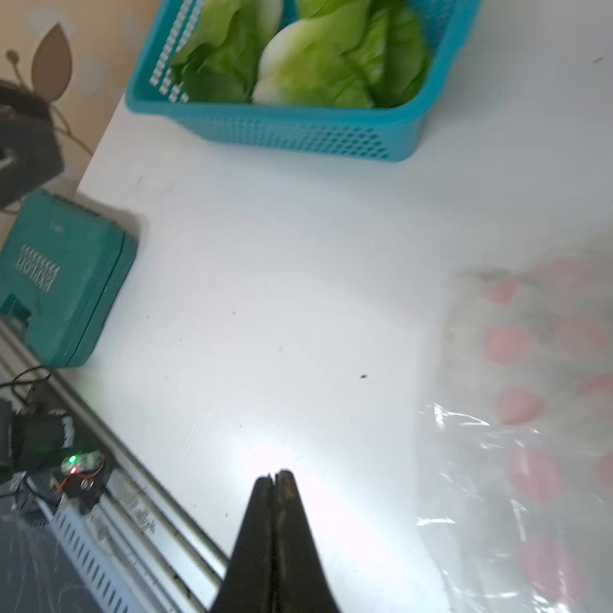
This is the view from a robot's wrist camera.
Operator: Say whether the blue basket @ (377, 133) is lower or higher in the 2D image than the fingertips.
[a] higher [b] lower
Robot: [a] higher
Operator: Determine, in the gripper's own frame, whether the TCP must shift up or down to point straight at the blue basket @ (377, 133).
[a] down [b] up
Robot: [b] up
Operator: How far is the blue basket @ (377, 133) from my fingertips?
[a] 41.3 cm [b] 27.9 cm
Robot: [b] 27.9 cm
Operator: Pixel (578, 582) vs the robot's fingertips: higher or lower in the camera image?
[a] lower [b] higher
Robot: [a] lower
